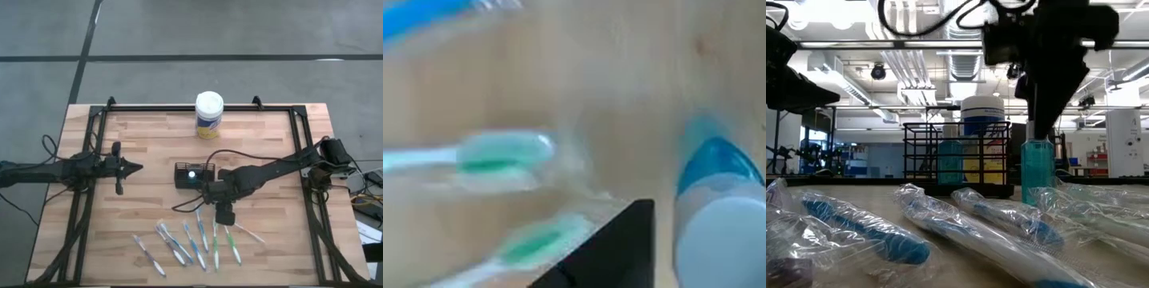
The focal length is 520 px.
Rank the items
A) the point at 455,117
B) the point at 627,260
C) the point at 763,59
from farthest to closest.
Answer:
the point at 455,117, the point at 763,59, the point at 627,260

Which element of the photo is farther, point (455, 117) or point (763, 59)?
point (455, 117)

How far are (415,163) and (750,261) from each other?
5.44 inches

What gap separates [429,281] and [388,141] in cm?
5.2

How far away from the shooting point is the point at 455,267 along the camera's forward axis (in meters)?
0.198

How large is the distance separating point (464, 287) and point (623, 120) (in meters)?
0.084

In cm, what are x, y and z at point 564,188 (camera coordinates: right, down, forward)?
(-0.2, 1.5, 18.5)

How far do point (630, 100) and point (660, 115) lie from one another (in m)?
0.011

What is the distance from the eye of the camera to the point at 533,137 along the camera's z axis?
184 mm

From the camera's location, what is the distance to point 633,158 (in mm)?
178

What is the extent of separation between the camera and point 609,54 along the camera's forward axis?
0.571 ft

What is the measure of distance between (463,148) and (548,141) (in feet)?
0.097

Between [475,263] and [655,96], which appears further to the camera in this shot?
[475,263]

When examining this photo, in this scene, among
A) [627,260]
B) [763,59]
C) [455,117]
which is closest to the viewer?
[627,260]

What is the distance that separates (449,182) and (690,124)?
0.283 feet

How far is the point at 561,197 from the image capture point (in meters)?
0.186

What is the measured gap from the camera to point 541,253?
190 mm

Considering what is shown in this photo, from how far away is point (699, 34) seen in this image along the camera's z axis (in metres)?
0.167

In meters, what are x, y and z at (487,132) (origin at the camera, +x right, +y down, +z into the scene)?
(-0.029, -0.004, 0.187)

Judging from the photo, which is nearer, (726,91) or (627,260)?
(627,260)

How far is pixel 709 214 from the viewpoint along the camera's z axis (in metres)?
0.085

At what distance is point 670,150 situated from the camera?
0.575 ft

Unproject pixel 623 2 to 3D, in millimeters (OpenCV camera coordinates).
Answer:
(17, -47, 170)
